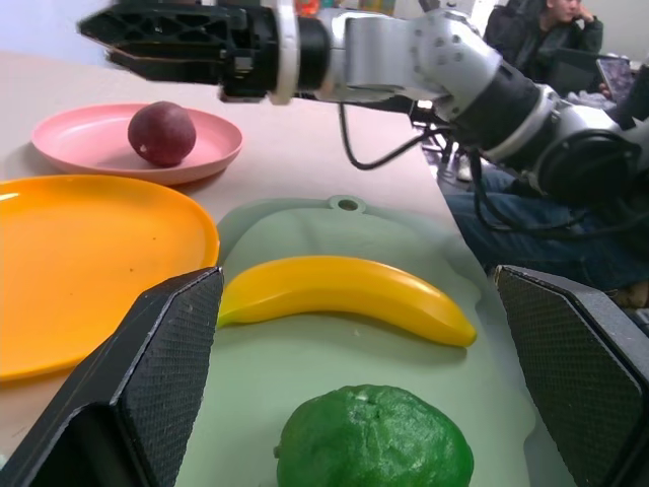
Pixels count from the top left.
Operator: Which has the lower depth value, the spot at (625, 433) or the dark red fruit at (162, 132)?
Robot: the spot at (625, 433)
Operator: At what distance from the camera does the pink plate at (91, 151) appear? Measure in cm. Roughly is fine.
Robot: approximately 40 centimeters
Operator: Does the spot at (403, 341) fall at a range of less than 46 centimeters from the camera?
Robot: yes
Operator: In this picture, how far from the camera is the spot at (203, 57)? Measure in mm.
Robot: approximately 232 millimeters
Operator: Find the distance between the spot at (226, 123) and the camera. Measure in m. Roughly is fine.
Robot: approximately 0.46 meters
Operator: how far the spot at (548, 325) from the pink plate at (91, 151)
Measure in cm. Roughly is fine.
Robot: approximately 44 centimeters
